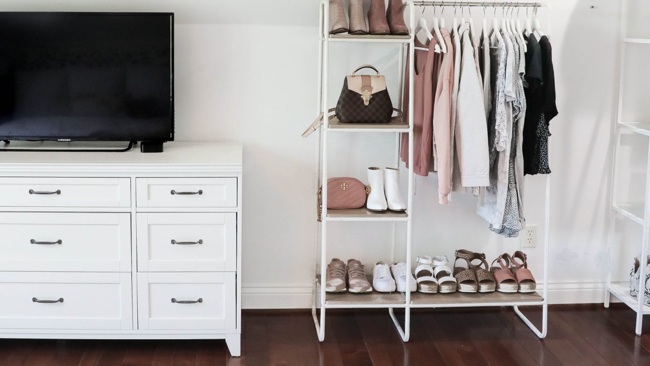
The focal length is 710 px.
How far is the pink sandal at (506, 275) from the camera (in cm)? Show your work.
Edges: (502, 253), (513, 293)
Real span ~ 17.9 cm
Span in pixels = sqrt((513 - 502)**2 + (293 - 253)**2) = 41 px
Depth = focal length * real span / span in pixels = 710 * 17.9 / 41 = 310.0 cm
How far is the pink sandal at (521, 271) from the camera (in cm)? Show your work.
Edges: (514, 251), (529, 292)
Real span ~ 18.9 cm
Span in pixels = sqrt((529 - 514)**2 + (292 - 251)**2) = 44 px
Depth = focal length * real span / span in pixels = 710 * 18.9 / 44 = 305.0 cm
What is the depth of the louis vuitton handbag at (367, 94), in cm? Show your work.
Edges: (364, 65), (364, 123)
Real span ~ 24.0 cm
Span in pixels = 123 - 65 = 58 px
Depth = focal length * real span / span in pixels = 710 * 24.0 / 58 = 293.8 cm
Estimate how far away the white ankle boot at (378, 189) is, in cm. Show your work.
Edges: (377, 166), (376, 211)
Real span ~ 19.3 cm
Span in pixels = sqrt((377 - 376)**2 + (211 - 166)**2) = 45 px
Depth = focal length * real span / span in pixels = 710 * 19.3 / 45 = 304.5 cm
